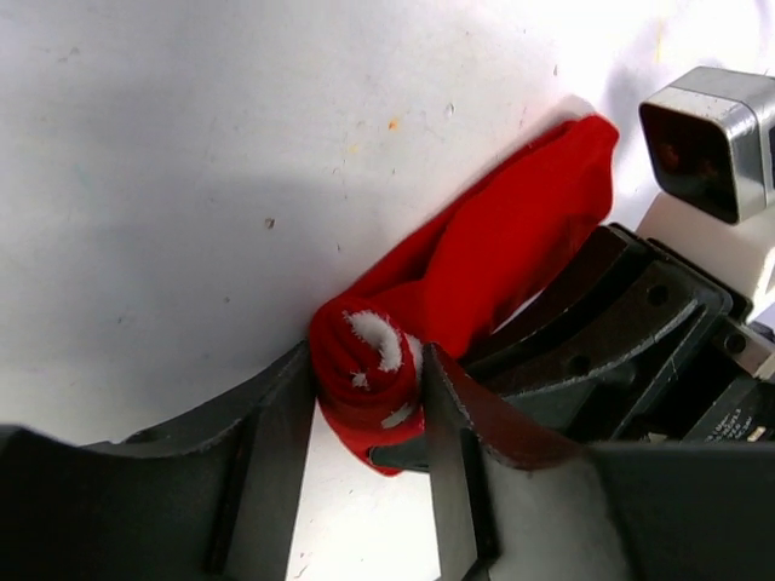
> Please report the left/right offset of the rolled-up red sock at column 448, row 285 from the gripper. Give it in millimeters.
right: 27 millimeters
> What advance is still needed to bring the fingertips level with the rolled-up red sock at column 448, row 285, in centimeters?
approximately 2.6 centimeters
